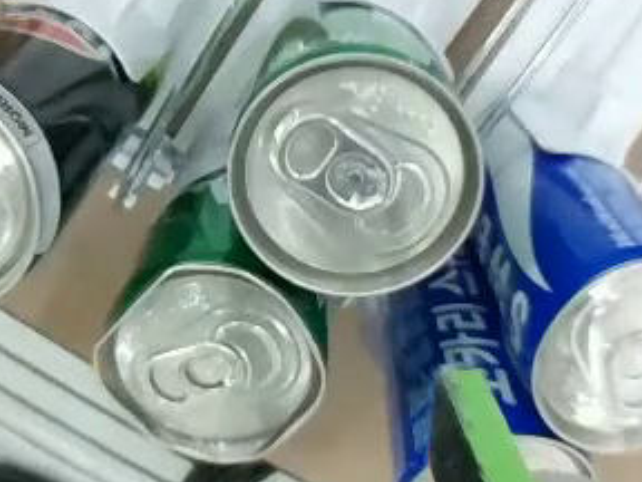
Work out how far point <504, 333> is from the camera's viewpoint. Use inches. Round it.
8 in
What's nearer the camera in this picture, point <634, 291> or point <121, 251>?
point <634, 291>
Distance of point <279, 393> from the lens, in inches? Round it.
7 in
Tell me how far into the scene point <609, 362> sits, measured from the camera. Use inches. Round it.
7 in
